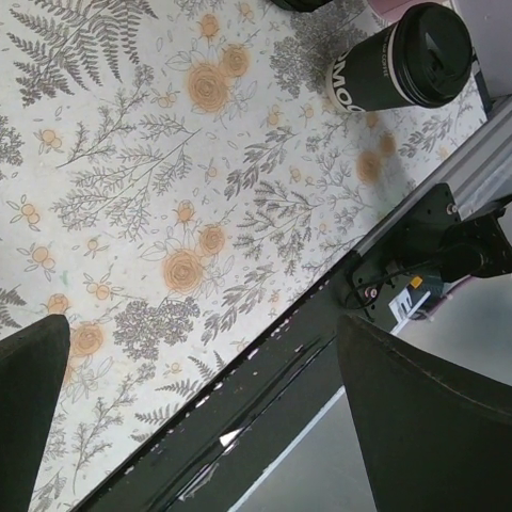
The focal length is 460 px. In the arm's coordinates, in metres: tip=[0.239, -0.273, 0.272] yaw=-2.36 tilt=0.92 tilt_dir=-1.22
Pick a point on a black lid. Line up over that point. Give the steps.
Black lid: at (433, 45)
Going straight down, the gripper lands at: (55, 264)
Gap right in the image ≈ 0.295 m
Gap up in the image ≈ 0.189 m
Image right, in the arm's axes = (cos(yaw), sin(yaw)) = (cos(-2.36), sin(-2.36)) = (-0.710, -0.704)
Image up, in the arm's axes = (-sin(yaw), cos(yaw)) = (0.704, -0.710)
Move = gap right × image right + gap up × image up = 0.295 × (-0.710, -0.704) + 0.189 × (0.704, -0.710) = (-0.076, -0.342) m
Goal = tip + move = (0.239, -0.273) + (-0.076, -0.342) = (0.163, -0.615) m
Length of the move = √((-0.076)² + (-0.342)²) = 0.350 m
Lined up before the move (within 0.02 m)? 0.350 ≥ 0.02, so no
